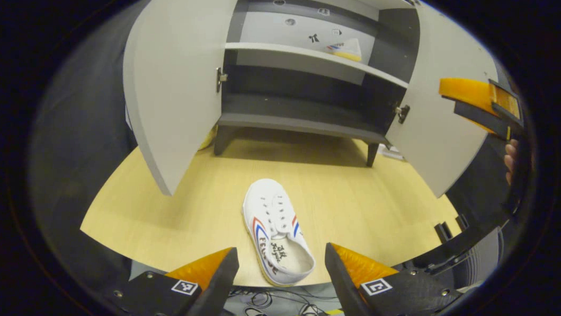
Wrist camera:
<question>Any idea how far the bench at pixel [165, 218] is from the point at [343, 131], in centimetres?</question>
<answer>Approximately 47.7 cm.</answer>
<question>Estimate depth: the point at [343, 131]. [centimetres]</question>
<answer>Approximately 41.2 cm.</answer>
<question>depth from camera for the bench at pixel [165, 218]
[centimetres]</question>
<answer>Approximately 26.9 cm.</answer>
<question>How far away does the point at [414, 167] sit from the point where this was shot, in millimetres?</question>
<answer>Approximately 321 mm.</answer>
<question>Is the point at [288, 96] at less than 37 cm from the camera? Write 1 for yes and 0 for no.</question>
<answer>0</answer>
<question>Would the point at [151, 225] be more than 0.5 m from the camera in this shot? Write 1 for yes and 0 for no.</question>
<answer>0</answer>
